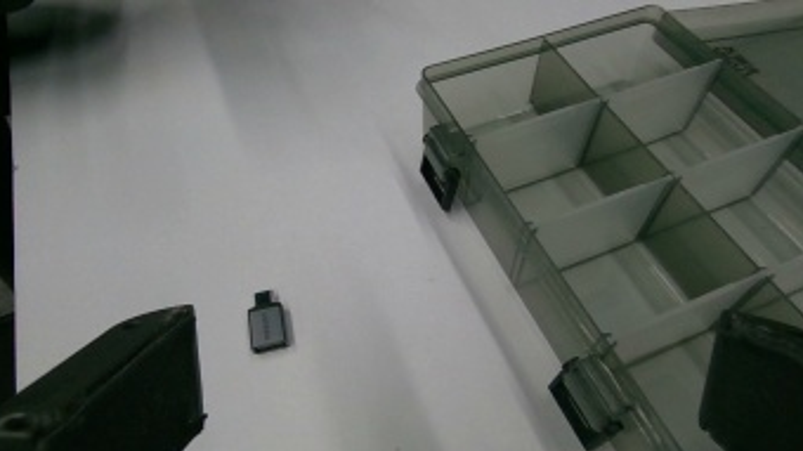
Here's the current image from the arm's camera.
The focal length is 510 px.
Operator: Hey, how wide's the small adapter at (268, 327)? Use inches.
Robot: Maybe 0.6 inches.
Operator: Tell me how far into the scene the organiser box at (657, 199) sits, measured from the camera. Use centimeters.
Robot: It's roughly 20.1 centimeters from the lens.
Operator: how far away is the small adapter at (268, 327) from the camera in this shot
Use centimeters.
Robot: The depth is 20.7 centimeters.
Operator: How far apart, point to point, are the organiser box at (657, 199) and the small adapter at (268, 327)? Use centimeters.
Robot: Roughly 16.3 centimeters in a straight line.
